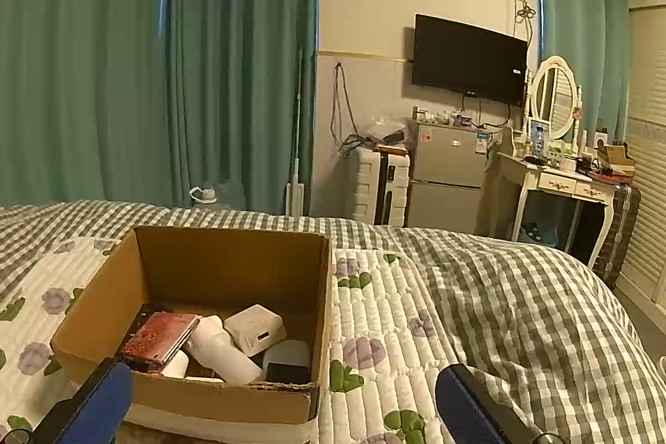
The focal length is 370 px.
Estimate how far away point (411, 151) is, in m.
1.726
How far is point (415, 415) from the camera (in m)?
0.273
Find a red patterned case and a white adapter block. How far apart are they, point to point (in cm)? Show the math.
Red patterned case: pixel (159, 335), depth ~ 34.1 cm
White adapter block: pixel (254, 329), depth ~ 35.5 cm
Difference in the image plane ~ 9.5 cm
Depth difference = 35.5 - 34.1 = 1.4 cm
Total distance = sqrt(difference in the image plane**2 + depth difference**2) = sqrt(9.5**2 + 1.4**2) = 9.6 cm
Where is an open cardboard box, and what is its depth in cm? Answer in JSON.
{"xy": [96, 315], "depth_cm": 31.9}
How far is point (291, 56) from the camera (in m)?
1.962
